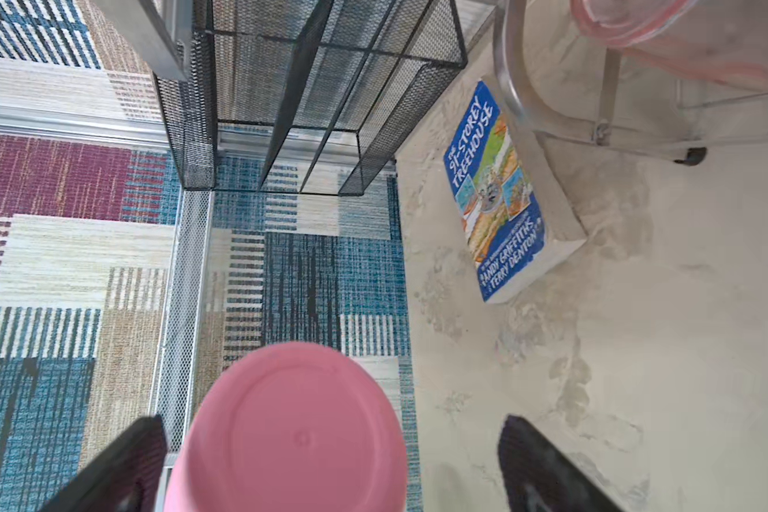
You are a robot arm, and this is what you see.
> To bring the book to the opaque pink cup, should the robot move it toward the left or the right side of the image?
Left
> To put the opaque pink cup at the book, which way in the frame must it move? Answer with up or down.
Up
> How does the opaque pink cup compare with the book in distance from the camera? Answer farther or closer.
Closer
